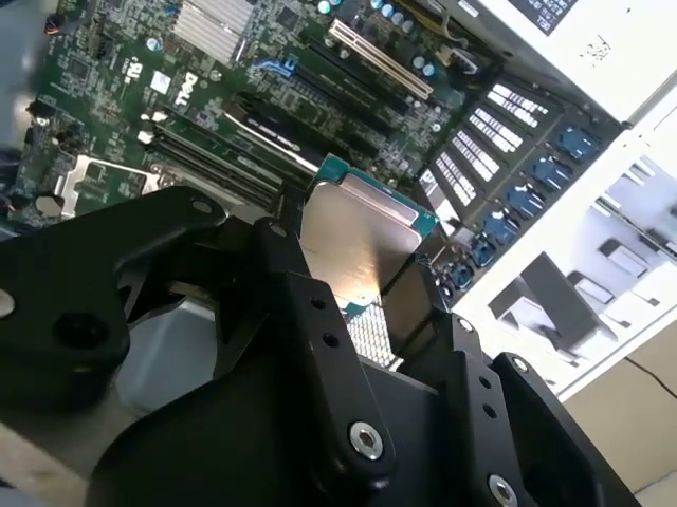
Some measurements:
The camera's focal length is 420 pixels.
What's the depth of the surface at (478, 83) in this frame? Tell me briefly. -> Depth: 27.3 centimetres.
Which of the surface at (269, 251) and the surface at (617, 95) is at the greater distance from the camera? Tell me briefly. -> Farther: the surface at (617, 95)
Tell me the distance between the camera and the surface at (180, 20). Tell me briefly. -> Roughly 28.8 centimetres.
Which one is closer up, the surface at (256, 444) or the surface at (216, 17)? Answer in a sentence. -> The surface at (256, 444) sits closer.
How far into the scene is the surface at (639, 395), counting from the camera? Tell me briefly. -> 189.7 centimetres or so.
